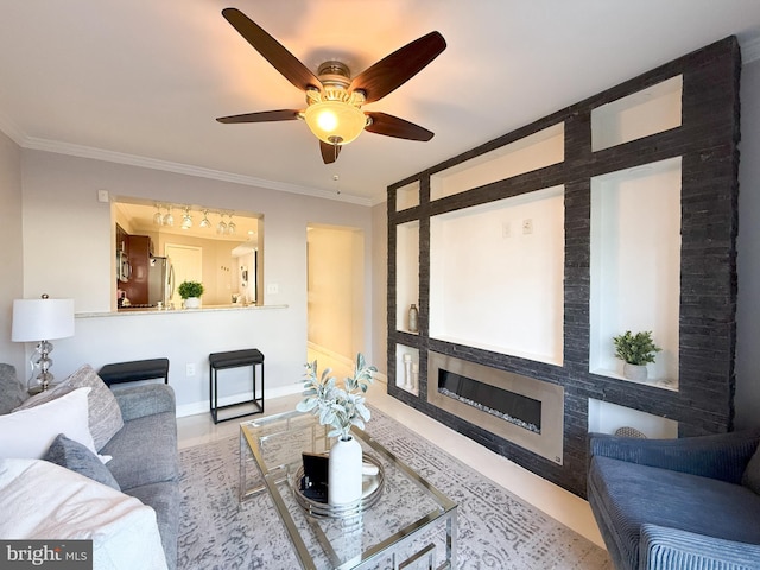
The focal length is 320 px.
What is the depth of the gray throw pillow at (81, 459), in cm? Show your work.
Edges: (43, 456), (120, 489)
Physical span ≈ 30.8 cm
Apparent span = √((120 - 43)² + (489 - 456)²) = 84 px
Depth = focal length × physical span / apparent span = 320 × 30.8 / 84 = 117.3 cm
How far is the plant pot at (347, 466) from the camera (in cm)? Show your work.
Edges: (349, 436), (349, 505)
Physical span ≈ 29.2 cm
Apparent span = 505 - 436 = 69 px
Depth = focal length × physical span / apparent span = 320 × 29.2 / 69 = 135.4 cm
